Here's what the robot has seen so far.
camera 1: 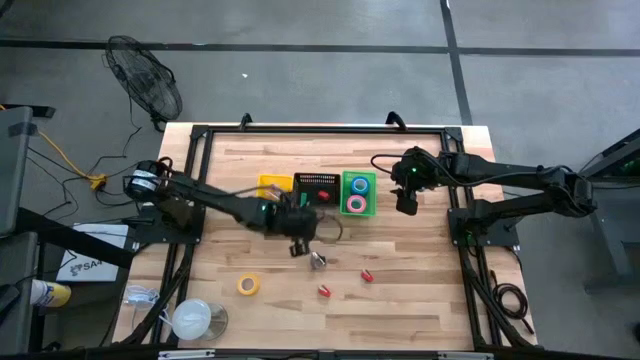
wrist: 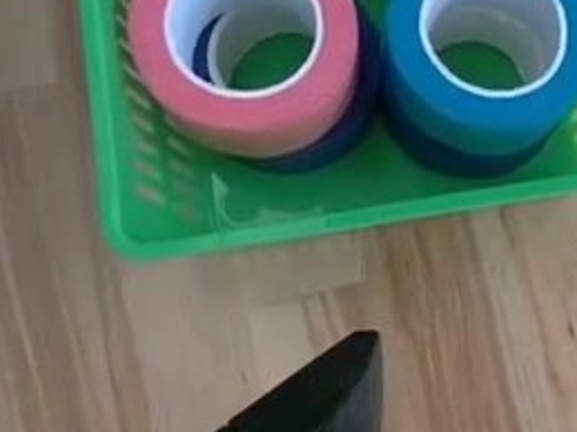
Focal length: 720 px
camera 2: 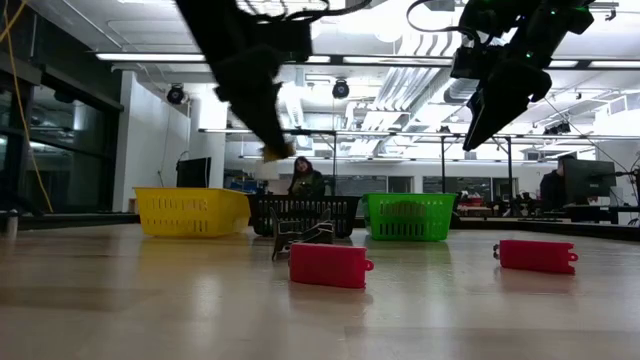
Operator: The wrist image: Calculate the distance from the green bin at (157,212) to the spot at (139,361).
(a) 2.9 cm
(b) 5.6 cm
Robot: (b)
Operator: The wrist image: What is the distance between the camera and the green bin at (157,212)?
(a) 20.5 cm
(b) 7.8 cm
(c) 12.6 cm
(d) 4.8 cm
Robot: (a)
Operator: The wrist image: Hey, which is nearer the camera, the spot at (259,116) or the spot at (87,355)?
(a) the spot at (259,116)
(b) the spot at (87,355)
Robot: (a)
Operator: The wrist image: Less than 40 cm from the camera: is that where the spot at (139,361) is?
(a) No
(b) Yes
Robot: (b)
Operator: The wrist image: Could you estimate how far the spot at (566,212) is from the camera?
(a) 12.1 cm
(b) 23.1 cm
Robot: (b)
